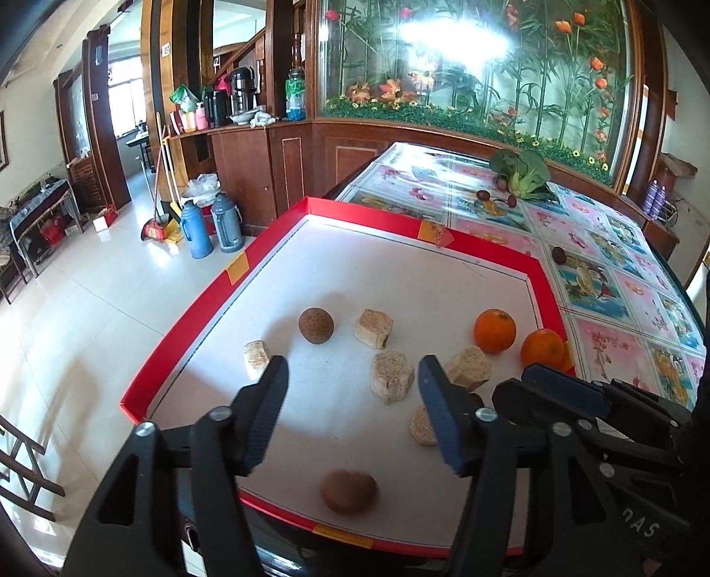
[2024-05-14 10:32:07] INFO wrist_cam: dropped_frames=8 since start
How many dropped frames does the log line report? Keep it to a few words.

8 dropped frames

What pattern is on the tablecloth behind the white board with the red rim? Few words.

Colourful picture squares in a grid

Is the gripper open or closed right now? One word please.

Open

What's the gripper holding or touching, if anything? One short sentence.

The gripper isn't holding anything.

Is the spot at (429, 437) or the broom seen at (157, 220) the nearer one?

the spot at (429, 437)

